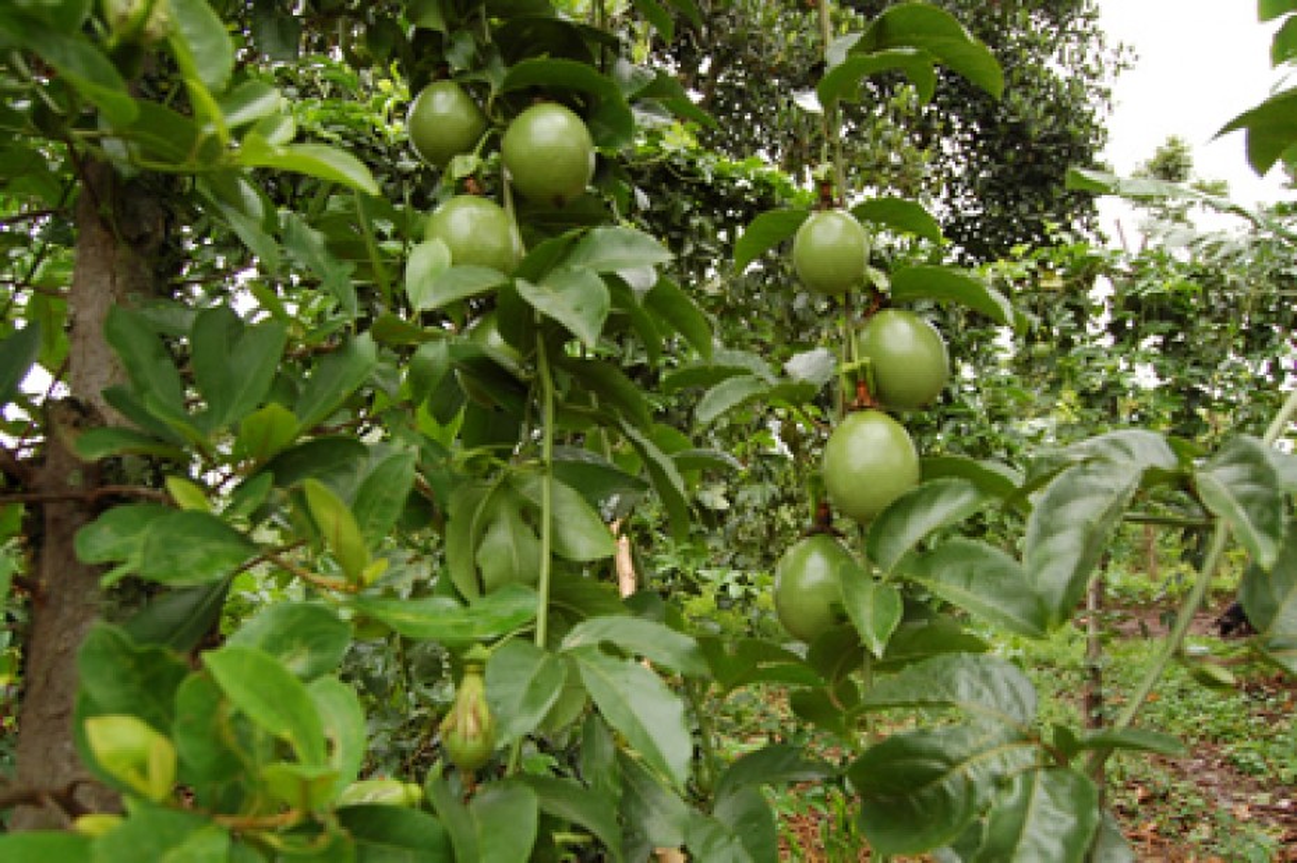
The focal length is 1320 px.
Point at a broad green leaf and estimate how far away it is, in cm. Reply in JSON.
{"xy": [453, 615], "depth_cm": 67.4}
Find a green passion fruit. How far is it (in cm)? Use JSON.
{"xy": [868, 464], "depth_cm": 87.9}
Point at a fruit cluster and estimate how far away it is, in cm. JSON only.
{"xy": [866, 430], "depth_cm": 88.8}
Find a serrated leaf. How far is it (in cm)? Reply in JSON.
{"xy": [961, 689], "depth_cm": 75.9}
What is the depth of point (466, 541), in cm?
90.8
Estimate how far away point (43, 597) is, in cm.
74.9
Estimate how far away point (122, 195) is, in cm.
84.6
